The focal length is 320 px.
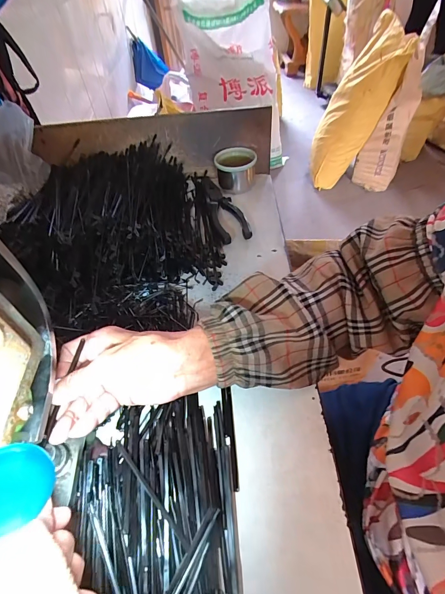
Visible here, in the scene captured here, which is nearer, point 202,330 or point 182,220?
point 202,330

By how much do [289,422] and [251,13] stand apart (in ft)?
7.589

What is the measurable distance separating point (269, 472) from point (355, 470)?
0.200 meters

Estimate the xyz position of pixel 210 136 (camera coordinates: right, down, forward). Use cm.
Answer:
(-2.0, -27.7, 56.1)

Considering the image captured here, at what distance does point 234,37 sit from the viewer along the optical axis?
1.826 meters

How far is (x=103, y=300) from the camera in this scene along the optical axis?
384 mm

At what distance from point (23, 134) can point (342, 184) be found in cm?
178.7

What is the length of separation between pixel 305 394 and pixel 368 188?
6.161ft

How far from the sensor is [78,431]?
10.01 inches

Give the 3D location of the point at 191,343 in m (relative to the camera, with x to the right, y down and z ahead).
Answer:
(-0.026, 0.040, 0.275)

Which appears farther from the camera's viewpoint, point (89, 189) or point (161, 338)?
point (89, 189)

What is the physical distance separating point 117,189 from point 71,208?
85mm

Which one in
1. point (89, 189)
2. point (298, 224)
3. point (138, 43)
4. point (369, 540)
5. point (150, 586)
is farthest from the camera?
point (138, 43)

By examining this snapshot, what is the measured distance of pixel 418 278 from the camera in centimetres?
26.7

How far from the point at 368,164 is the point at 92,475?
6.600ft

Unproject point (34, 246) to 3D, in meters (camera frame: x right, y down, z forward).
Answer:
(-0.241, -0.065, 0.416)

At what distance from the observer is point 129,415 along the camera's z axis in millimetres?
318

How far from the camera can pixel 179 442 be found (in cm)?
29.1

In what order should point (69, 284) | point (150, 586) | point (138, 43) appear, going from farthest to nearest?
point (138, 43) → point (69, 284) → point (150, 586)

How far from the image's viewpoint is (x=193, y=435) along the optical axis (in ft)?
0.980

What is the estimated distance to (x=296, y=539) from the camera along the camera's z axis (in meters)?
0.246

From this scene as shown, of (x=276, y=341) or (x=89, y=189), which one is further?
(x=89, y=189)

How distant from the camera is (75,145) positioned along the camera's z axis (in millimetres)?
562
